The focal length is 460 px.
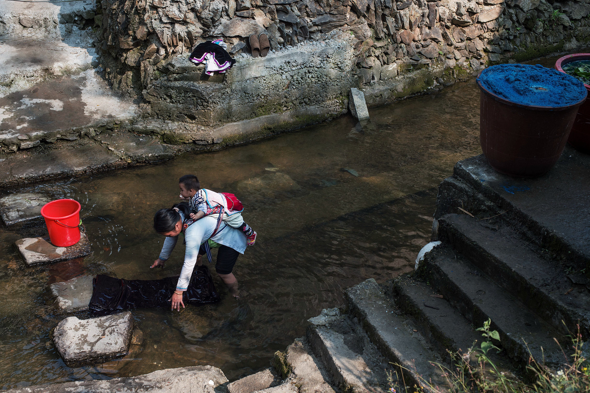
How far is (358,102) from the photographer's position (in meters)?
7.35

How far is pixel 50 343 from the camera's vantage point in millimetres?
3561

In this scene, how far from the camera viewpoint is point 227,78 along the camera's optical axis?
6398 mm

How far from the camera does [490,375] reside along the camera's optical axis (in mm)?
2531

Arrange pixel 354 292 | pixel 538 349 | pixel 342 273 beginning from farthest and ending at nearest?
pixel 342 273
pixel 354 292
pixel 538 349

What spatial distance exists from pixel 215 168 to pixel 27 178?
2273 millimetres

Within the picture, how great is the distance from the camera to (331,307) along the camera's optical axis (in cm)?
393

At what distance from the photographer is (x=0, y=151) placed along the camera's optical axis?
18.8ft

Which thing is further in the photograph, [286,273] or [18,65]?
[18,65]

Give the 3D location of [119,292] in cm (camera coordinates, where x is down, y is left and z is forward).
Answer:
(84, 153, 394)

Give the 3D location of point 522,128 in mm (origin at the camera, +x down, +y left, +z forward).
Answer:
(-457, -1530, 3102)

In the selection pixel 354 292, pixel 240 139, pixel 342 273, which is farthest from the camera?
pixel 240 139

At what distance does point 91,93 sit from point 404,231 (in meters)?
4.96

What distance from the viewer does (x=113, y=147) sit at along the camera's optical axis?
238 inches

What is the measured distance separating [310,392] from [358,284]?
1.19 metres

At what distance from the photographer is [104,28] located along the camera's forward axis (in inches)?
286

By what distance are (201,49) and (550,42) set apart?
23.9 ft

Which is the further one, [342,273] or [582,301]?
[342,273]

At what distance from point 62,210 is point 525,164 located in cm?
432

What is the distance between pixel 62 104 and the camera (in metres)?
6.43

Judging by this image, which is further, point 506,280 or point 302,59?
point 302,59

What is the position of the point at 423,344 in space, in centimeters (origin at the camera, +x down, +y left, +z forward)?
(94, -81, 289)

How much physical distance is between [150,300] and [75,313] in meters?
0.63
